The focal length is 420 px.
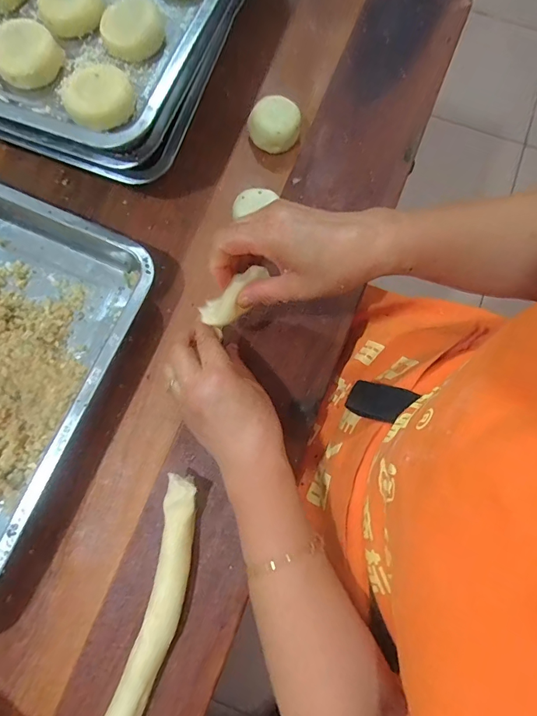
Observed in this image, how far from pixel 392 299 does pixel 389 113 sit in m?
0.213

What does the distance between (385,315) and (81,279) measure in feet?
1.081

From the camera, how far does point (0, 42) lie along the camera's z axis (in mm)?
393

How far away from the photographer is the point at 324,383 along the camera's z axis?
0.418 metres

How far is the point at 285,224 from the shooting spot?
0.988ft

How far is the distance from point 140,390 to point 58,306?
11.7 cm

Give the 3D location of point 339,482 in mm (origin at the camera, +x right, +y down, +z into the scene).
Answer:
(63, 110, 370)

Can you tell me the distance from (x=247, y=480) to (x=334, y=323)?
18.0cm

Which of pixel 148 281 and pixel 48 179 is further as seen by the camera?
pixel 48 179

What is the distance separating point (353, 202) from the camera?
0.459 meters

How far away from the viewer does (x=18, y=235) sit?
1.418 ft

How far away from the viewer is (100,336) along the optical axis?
1.362 ft

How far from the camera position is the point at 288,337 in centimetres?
42.1

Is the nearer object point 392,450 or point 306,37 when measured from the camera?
point 392,450

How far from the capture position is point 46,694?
36.8 cm

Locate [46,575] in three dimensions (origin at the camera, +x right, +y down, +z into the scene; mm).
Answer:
(-203, 199, 383)

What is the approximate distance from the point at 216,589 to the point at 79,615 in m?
0.124

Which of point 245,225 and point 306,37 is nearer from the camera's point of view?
point 245,225

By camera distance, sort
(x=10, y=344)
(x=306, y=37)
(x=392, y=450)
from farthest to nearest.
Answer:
(x=306, y=37) → (x=10, y=344) → (x=392, y=450)

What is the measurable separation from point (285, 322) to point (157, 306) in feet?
0.432

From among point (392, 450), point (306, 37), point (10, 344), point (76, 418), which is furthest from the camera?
point (306, 37)

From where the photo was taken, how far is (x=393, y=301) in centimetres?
47.2

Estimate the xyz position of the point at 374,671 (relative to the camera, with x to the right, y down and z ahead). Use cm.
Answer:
(7.2, 21.1, 28.1)
